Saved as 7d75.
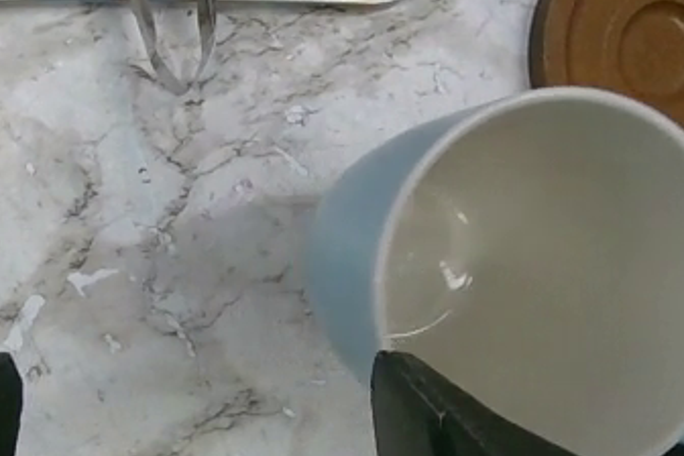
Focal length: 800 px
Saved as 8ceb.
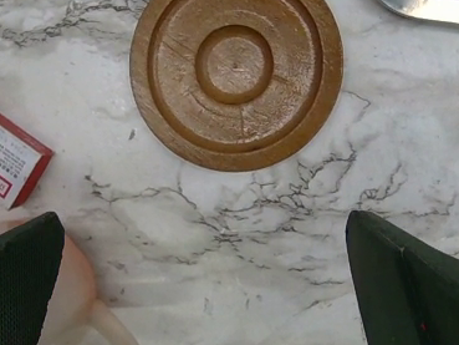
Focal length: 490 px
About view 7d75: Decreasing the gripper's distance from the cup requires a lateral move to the right.
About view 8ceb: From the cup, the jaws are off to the right as seen in the photo.
